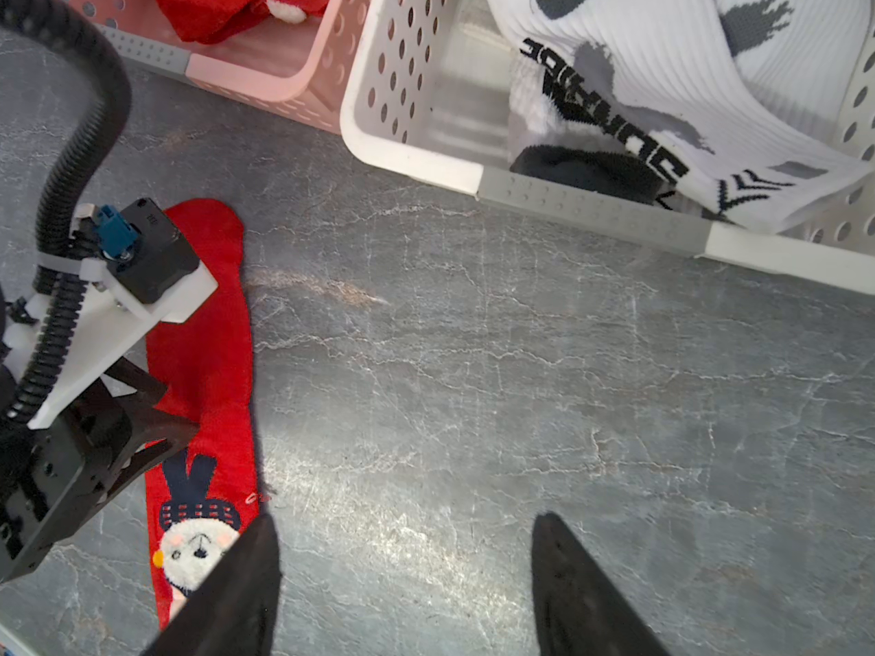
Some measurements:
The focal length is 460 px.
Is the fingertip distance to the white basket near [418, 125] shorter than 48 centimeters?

yes

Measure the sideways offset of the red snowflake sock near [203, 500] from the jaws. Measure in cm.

left 12.4 centimeters

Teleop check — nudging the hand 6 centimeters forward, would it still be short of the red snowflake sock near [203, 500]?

yes

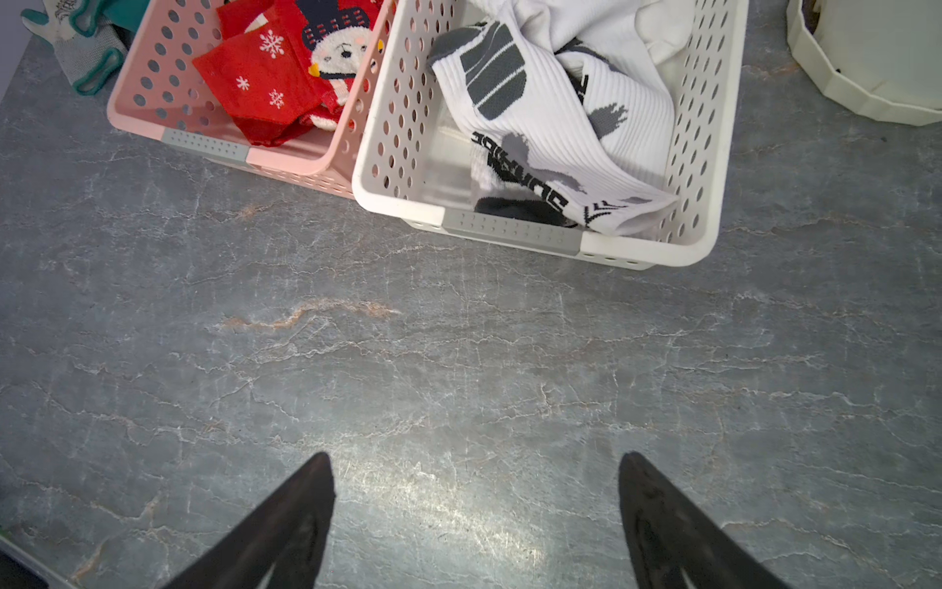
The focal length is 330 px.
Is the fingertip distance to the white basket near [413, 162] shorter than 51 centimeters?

yes

